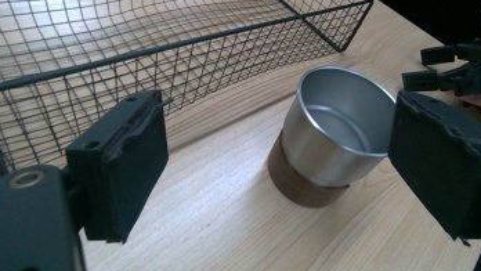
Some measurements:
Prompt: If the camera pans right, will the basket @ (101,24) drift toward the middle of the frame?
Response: no

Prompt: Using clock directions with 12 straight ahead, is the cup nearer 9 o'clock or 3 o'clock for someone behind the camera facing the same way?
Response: 3 o'clock

